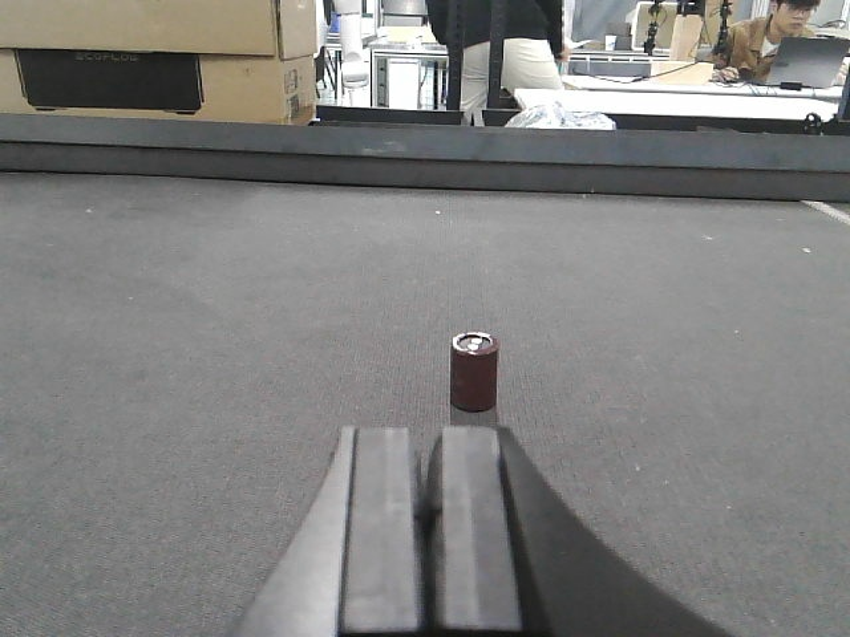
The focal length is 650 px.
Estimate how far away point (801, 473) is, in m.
0.357
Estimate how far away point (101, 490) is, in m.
0.332
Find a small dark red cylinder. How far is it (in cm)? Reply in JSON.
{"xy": [474, 370], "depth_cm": 38.9}
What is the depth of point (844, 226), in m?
0.757
